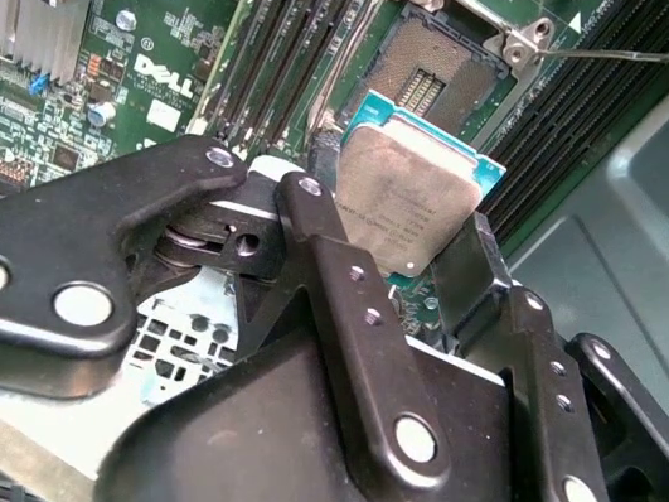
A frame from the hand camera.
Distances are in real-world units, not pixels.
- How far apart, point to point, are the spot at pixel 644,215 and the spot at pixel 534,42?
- Approx. 8.3 cm
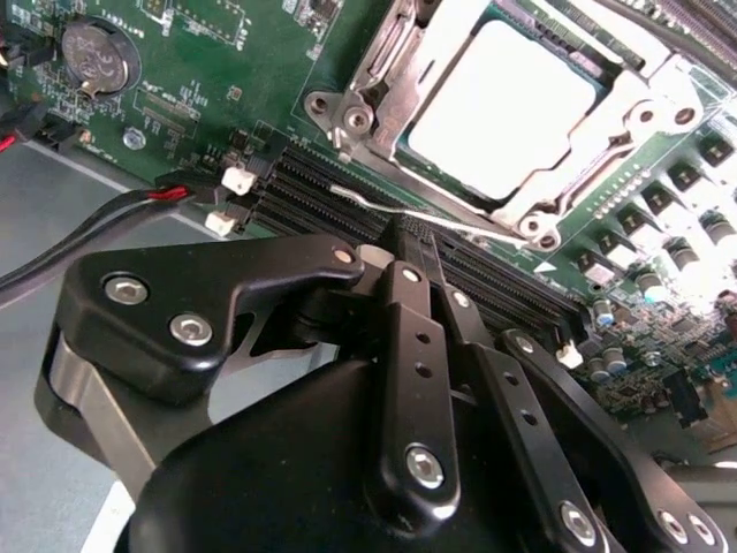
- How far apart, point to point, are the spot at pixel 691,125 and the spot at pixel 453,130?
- Approx. 7.0 cm
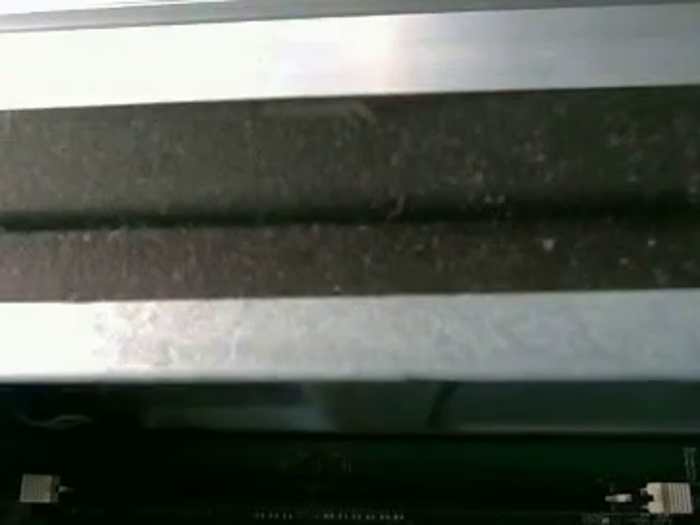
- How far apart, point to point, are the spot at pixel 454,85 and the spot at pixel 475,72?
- Approx. 0.8 cm
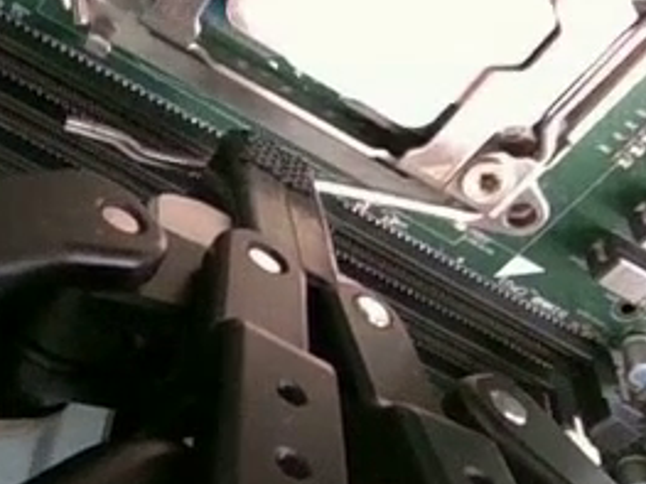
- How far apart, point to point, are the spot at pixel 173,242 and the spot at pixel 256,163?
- Approx. 3.0 cm
